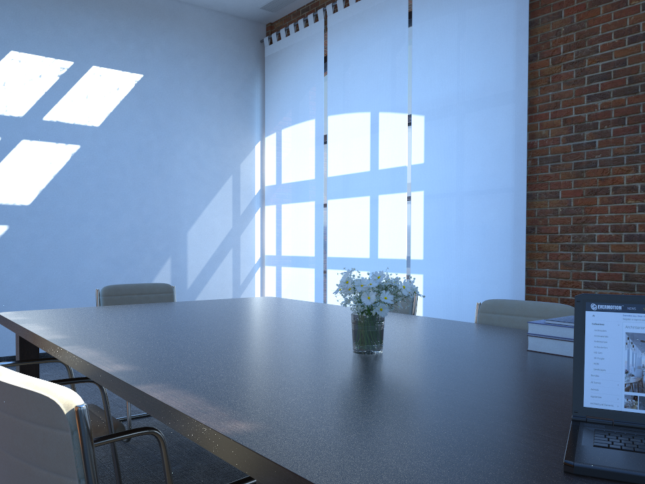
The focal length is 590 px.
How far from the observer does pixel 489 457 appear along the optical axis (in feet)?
3.45

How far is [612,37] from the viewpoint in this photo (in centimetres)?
406

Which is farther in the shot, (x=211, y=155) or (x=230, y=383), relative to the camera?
(x=211, y=155)

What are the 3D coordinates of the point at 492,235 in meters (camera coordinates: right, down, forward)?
(1.37, -0.06, 4.73)

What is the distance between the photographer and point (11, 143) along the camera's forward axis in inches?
230

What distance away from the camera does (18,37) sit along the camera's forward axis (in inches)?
232

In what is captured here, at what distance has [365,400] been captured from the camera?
1.44 m

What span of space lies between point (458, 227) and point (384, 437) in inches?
158

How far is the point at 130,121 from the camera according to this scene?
6543 mm

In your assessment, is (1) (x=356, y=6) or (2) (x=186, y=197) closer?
(1) (x=356, y=6)

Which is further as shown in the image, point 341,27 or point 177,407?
point 341,27

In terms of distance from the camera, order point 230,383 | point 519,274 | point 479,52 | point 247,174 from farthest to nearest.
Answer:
point 247,174 > point 479,52 > point 519,274 > point 230,383

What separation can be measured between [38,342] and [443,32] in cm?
416

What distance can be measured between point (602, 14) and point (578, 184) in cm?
117

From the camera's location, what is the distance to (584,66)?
4.22 m

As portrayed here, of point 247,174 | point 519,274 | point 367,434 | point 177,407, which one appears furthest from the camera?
point 247,174

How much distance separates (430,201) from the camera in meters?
5.26

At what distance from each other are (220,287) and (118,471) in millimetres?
4714

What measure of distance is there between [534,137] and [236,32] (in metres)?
4.28

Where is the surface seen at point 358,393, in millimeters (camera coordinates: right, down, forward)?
(93, 391, 1504)

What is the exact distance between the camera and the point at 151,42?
22.0 ft

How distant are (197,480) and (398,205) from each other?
3.34 m

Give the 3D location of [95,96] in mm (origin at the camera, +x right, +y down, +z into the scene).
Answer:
(-2401, -1543, 6324)
